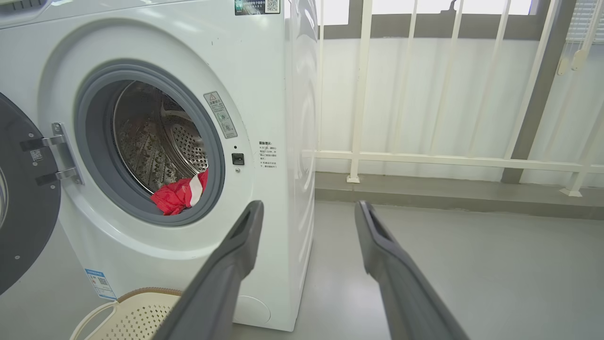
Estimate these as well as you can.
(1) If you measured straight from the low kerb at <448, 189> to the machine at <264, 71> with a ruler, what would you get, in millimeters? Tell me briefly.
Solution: Roughly 1329mm.
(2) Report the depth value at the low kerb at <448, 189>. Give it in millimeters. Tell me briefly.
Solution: The depth is 1312mm.
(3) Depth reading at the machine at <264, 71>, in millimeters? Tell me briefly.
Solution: Looks like 358mm.
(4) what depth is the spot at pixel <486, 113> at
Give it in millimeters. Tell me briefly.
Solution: 1213mm or so.
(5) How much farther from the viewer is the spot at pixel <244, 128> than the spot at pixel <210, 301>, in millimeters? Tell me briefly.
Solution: 355mm, approximately.
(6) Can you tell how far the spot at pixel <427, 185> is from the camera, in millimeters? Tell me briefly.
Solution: That's 1353mm.
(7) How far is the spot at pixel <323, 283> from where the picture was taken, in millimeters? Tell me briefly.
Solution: Approximately 798mm.
